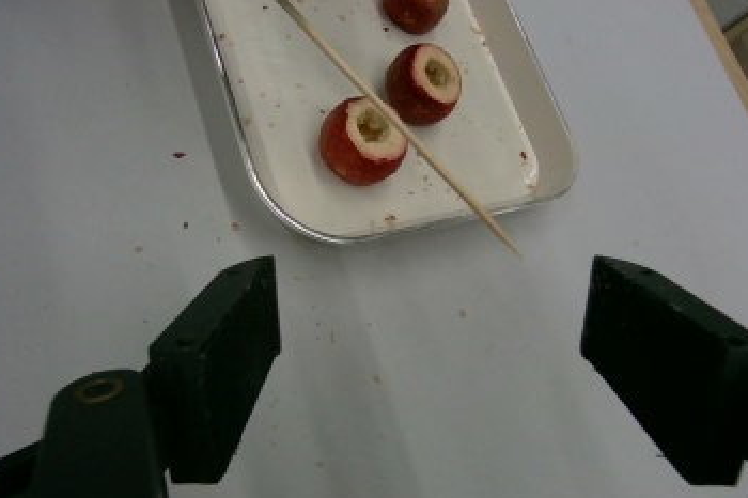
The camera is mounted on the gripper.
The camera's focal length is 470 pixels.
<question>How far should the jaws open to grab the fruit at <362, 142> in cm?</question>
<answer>2.8</answer>
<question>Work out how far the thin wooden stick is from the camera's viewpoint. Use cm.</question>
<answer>17.9</answer>
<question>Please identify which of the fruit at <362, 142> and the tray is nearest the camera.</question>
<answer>fruit</answer>
